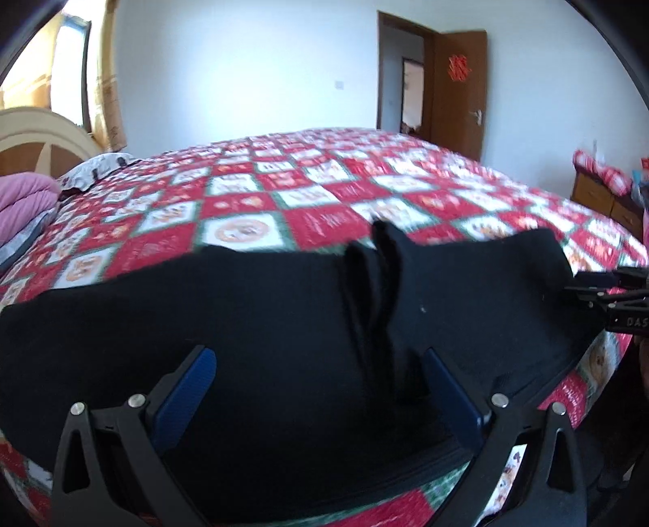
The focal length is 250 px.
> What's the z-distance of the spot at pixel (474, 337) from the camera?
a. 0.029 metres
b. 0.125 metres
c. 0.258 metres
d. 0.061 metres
b
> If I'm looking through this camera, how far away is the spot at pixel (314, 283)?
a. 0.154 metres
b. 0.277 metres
a
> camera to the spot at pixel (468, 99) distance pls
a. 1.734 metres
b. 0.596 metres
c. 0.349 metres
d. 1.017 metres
a
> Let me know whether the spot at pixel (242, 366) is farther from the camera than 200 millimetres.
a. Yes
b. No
b
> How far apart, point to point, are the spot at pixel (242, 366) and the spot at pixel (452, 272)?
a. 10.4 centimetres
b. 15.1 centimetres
b
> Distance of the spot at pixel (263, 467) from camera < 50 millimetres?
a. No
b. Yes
a
